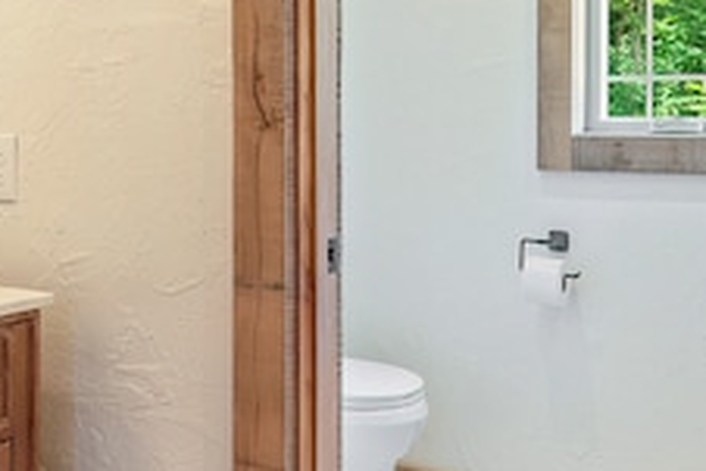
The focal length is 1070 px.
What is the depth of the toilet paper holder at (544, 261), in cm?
285.5
